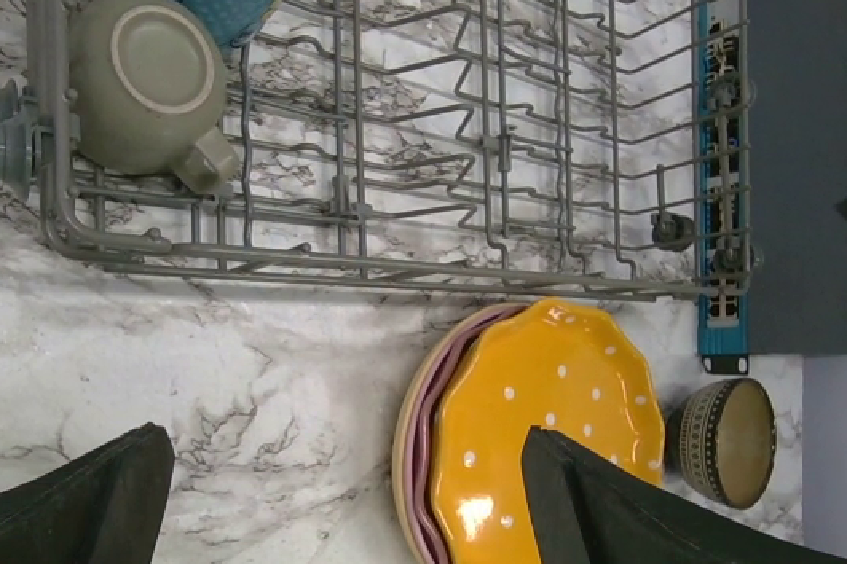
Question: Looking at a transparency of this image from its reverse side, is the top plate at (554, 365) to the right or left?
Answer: left

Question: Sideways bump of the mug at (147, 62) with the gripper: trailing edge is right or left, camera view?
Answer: right

